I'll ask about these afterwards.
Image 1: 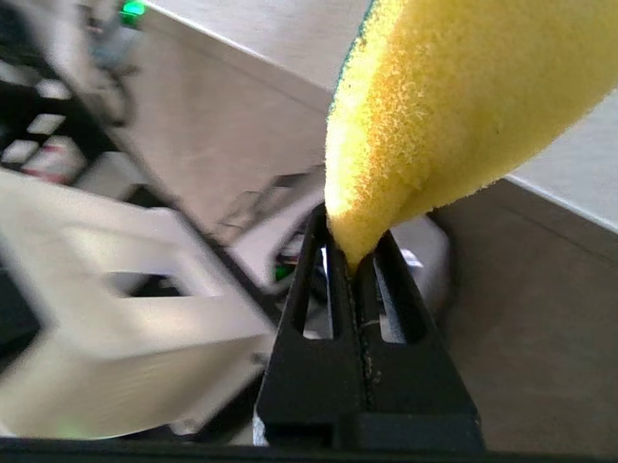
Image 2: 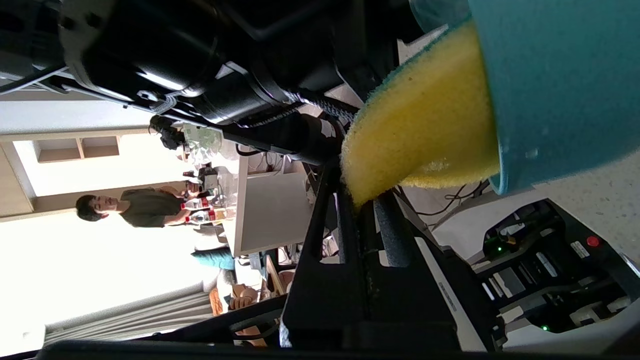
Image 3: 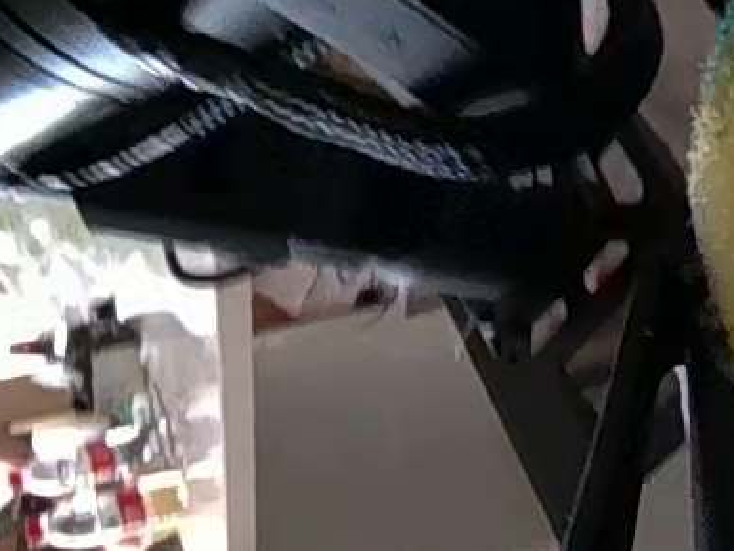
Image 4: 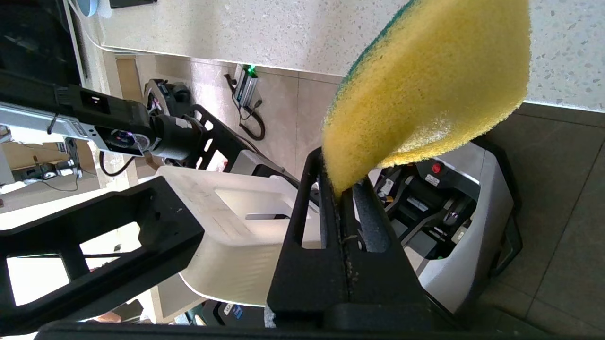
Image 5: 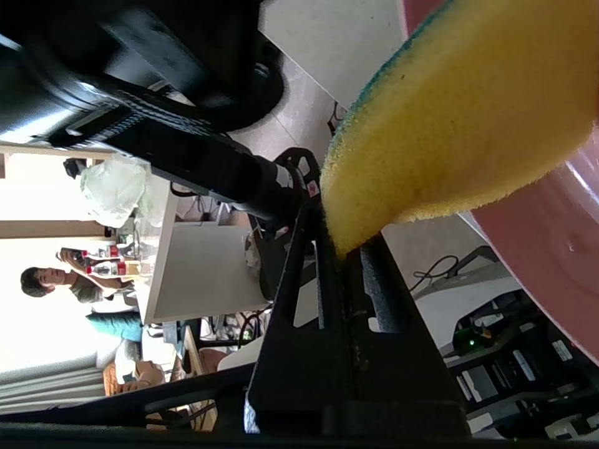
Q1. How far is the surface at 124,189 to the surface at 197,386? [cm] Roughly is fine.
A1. 142 cm

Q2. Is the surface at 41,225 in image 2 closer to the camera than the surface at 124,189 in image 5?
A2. nope

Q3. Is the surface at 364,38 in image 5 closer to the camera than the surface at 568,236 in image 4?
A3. yep

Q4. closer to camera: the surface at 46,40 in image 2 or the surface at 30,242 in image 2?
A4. the surface at 46,40 in image 2

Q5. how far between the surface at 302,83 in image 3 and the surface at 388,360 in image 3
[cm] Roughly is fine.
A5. 222 cm

